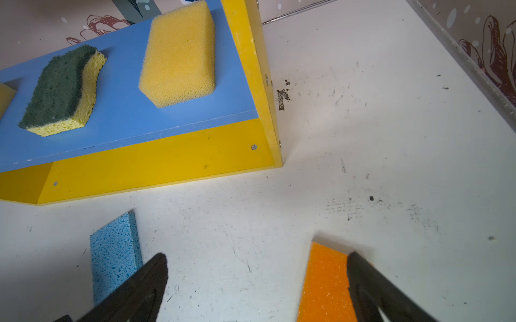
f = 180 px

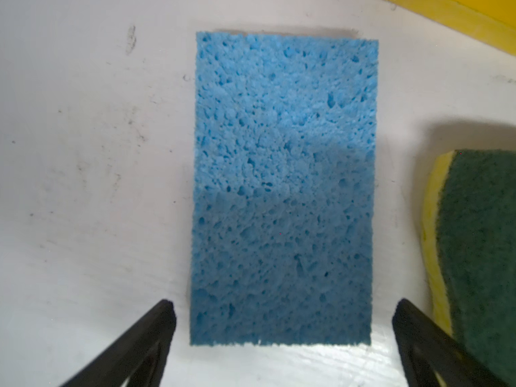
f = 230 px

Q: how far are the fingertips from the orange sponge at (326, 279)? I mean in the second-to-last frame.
16.1 cm

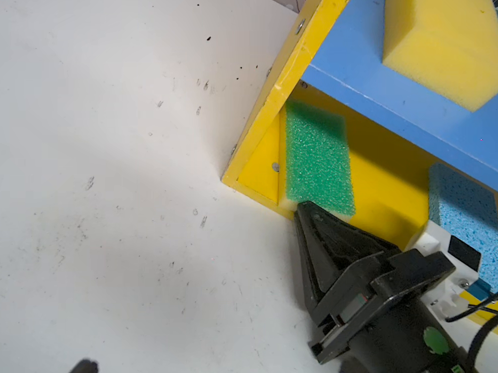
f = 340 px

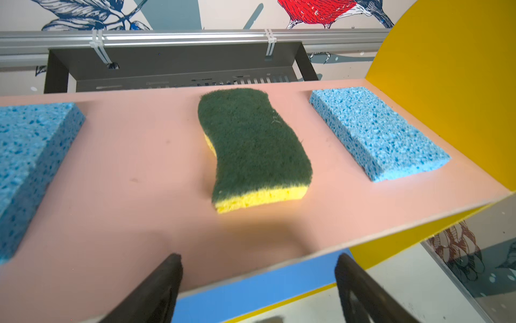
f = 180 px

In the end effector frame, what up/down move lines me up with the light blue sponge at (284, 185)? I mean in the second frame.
Up by 4.5 cm

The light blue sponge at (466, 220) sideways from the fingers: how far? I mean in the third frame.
Right by 25.9 cm

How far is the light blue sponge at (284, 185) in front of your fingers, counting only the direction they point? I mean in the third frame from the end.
1.9 cm

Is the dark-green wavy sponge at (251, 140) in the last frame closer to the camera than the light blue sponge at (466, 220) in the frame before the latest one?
Yes

